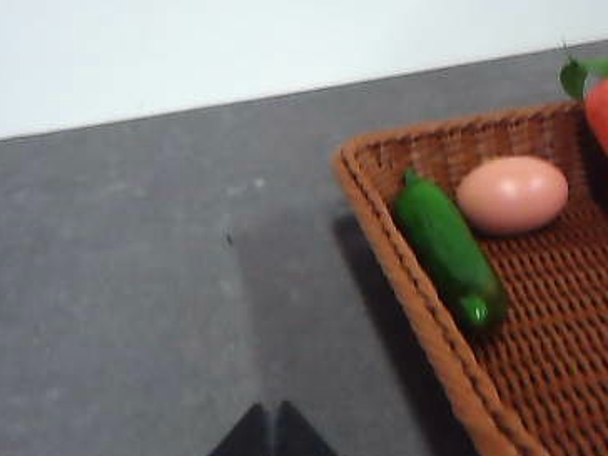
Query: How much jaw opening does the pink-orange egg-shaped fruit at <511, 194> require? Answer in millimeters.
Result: 41 millimeters
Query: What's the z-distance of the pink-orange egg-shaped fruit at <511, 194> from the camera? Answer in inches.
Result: 16 inches
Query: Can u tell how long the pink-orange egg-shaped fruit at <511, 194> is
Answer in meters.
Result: 0.06 meters
